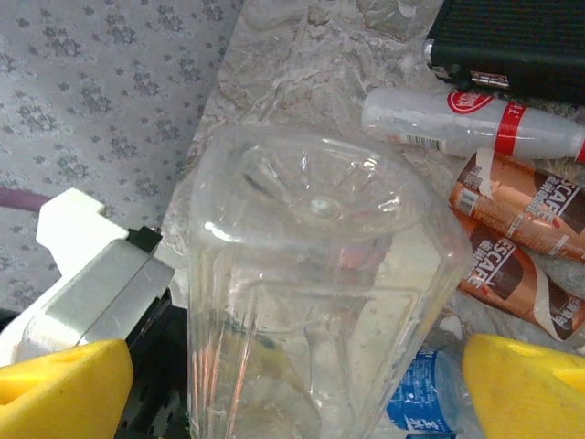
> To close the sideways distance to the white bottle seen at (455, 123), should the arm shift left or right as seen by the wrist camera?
Right.
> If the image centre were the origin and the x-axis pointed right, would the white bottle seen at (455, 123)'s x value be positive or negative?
Positive.
